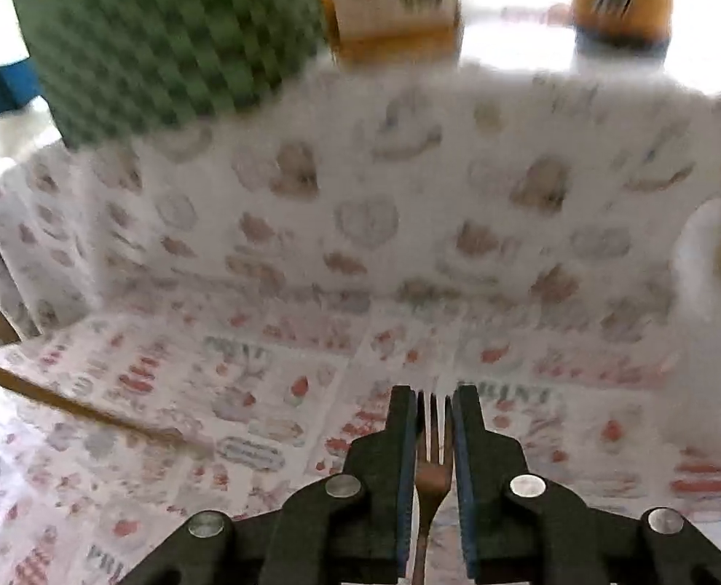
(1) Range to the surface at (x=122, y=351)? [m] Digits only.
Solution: 0.312
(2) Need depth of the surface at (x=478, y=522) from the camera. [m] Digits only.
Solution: 0.071
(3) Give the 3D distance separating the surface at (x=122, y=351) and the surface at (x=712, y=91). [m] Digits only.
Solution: 0.412
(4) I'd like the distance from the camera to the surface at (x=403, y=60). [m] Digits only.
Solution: 0.202
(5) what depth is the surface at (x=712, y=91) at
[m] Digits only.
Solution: 0.146
